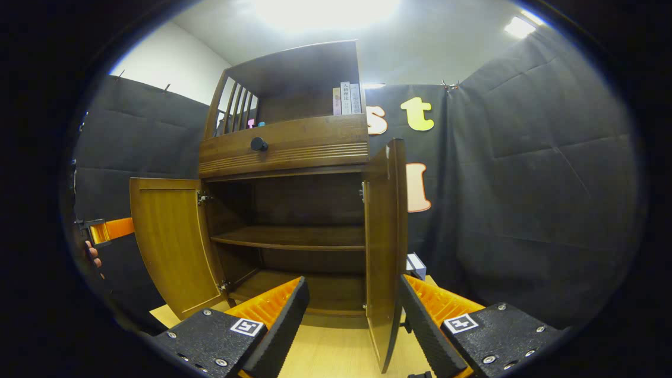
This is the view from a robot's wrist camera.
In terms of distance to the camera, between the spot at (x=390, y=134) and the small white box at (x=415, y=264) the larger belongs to the spot at (x=390, y=134).
